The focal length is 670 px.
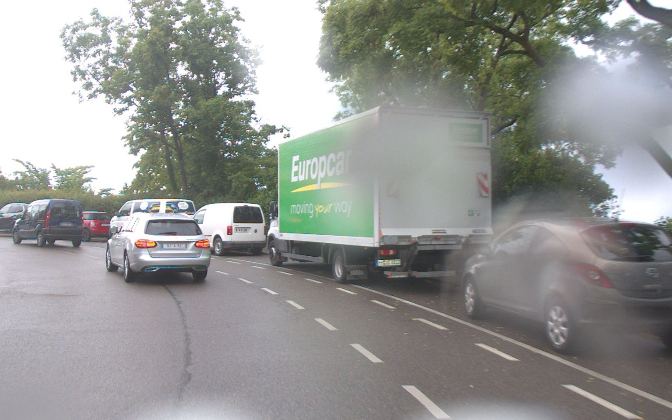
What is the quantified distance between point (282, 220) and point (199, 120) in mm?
14936

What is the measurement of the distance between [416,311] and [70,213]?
19.4 metres

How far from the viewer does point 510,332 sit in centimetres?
900

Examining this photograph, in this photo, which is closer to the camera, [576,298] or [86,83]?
[576,298]

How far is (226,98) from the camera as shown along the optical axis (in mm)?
32165

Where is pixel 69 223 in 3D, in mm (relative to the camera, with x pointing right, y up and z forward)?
(-10351, -492, 26024)

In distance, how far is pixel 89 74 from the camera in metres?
36.5

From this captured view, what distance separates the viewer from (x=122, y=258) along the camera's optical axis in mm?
15274

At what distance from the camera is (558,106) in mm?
14204

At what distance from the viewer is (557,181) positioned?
1676 centimetres

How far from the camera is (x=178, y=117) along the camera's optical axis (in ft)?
112

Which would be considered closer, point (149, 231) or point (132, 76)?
point (149, 231)

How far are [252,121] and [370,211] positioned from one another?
21.0 meters

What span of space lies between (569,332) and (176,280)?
28.1 ft

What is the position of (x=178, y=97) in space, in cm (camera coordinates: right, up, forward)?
(-843, 574, 3584)

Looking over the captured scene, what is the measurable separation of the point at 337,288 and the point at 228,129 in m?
20.1

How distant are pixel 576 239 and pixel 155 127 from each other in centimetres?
2799

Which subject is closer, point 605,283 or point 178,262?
point 605,283

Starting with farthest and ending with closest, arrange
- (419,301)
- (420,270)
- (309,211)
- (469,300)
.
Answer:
(309,211)
(420,270)
(419,301)
(469,300)

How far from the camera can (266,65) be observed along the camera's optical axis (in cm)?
3679

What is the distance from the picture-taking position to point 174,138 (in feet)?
133

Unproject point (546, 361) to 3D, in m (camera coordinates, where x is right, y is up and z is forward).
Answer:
(2.28, -1.56, 7.32)

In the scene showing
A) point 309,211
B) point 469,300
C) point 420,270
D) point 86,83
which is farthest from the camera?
point 86,83
